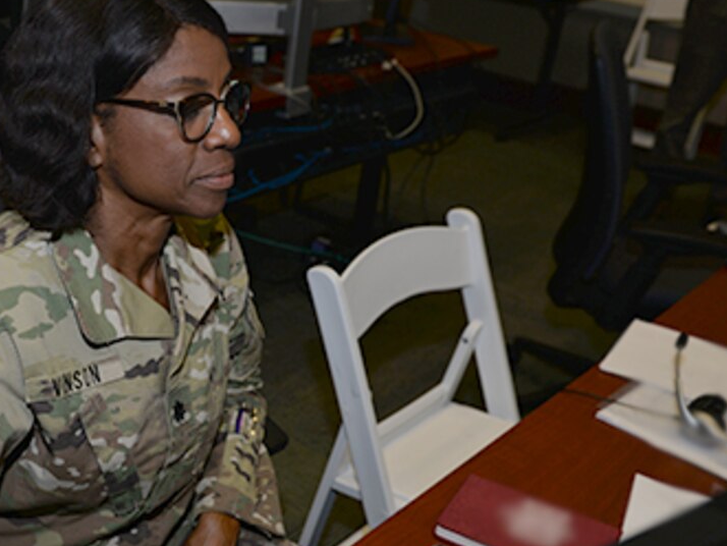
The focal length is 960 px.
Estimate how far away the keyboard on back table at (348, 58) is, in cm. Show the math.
Endpoints: (310, 61), (386, 54)
Actual size ≈ 22.6 cm
Size in the image = √((386 − 310)² + (61 − 54)²) = 76 px
Distance = focal length × actual size / size in the image = 960 × 22.6 / 76 = 285.5 cm
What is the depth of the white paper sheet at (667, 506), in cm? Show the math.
Endpoints: (634, 474), (708, 499)
Actual size ≈ 9.1 cm
Size in the image = √((708 − 634)² + (499 − 474)²) = 78 px
Distance = focal length × actual size / size in the image = 960 × 9.1 / 78 = 112.0 cm
